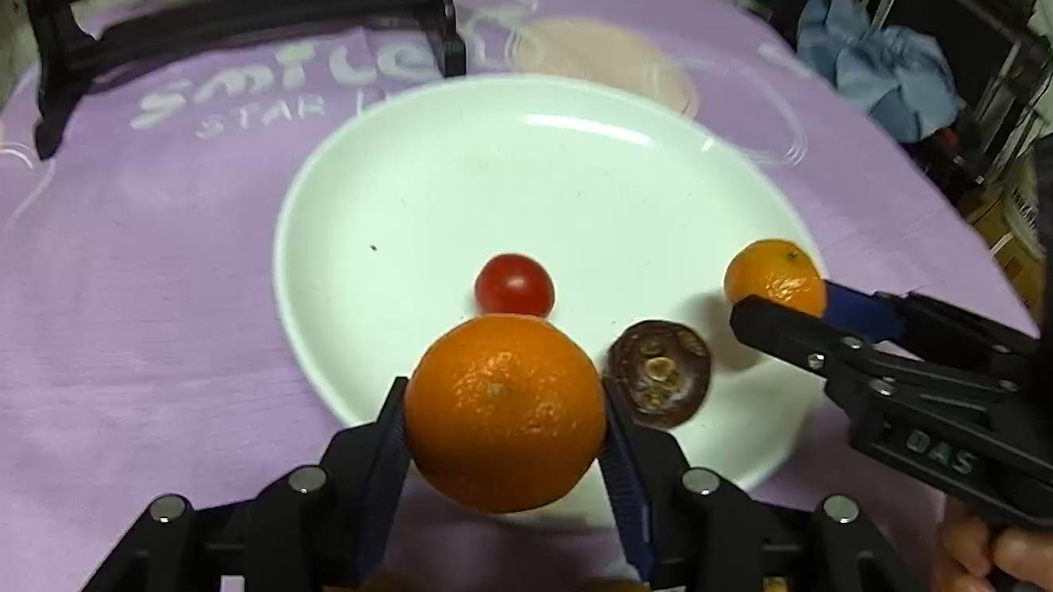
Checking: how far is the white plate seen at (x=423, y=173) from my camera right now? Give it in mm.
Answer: about 250 mm
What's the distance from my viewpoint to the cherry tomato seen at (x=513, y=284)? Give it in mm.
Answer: about 180 mm
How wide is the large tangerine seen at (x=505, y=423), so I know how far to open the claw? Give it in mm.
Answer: about 42 mm
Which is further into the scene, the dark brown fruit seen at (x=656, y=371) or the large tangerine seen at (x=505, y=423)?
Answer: the dark brown fruit
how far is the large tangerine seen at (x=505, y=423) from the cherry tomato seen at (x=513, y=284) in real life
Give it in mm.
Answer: about 94 mm
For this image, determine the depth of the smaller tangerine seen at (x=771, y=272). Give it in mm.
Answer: about 159 mm
